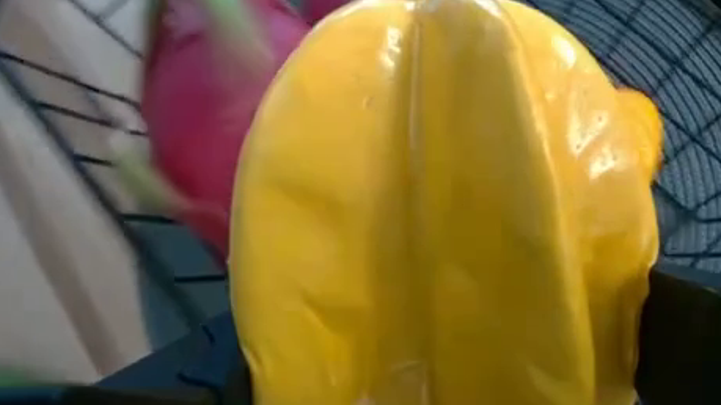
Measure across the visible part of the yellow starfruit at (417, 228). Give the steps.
Physical span ≈ 6.6 cm
Endpoints: (231, 228), (657, 228)
Span in pixels = 657 − 231 = 426 px
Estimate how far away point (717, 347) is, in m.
0.07
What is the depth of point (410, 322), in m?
0.07
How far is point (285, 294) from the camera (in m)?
0.07
